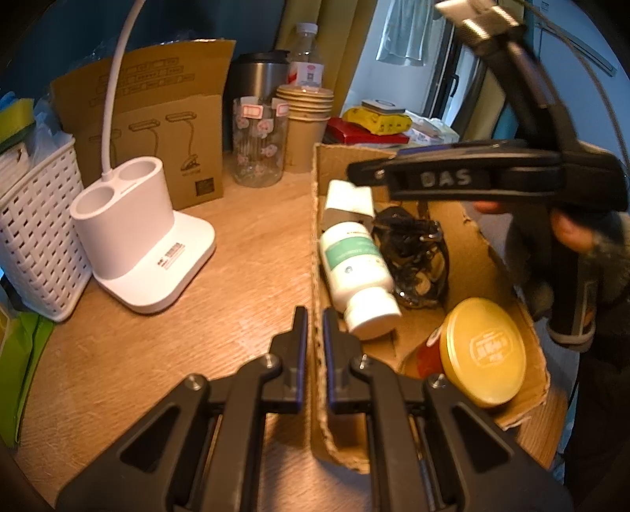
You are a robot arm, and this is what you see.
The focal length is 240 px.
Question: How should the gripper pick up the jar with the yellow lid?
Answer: Open the jaws wide, close them gently around the sides of the jar, and lift it clear of the box walls without twisting the lid.

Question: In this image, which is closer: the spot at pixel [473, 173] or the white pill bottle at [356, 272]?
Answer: the spot at pixel [473, 173]

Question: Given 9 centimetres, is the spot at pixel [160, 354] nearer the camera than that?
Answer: no

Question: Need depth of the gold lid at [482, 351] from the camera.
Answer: 8.3 centimetres

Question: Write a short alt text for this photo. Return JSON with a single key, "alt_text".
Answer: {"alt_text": "A black gripper over a wooden table, beside an open cardboard box holding a white bottle, a jar and a dark cable"}

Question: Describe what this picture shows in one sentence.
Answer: A black gripper reaches over a wooden table with an open cardboard box of small items, a white lamp-like stand, a white basket and some cups, while a hand holds another black device on the right.

